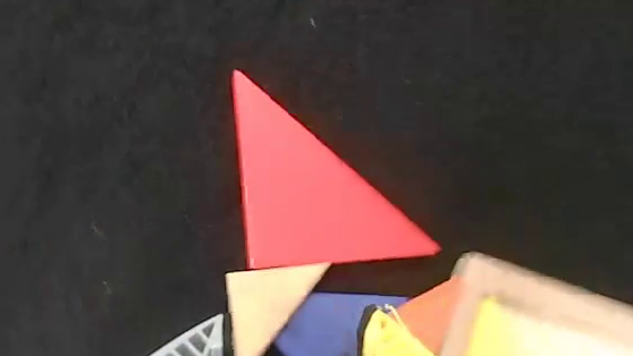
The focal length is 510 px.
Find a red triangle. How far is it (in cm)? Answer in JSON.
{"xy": [311, 210], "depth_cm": 17.4}
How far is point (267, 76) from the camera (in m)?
0.181
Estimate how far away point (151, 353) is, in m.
0.177
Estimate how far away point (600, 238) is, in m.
0.198
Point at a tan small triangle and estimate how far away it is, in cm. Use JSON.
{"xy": [263, 297], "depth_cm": 16.6}
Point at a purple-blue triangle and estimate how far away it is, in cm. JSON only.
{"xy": [319, 340], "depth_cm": 17.7}
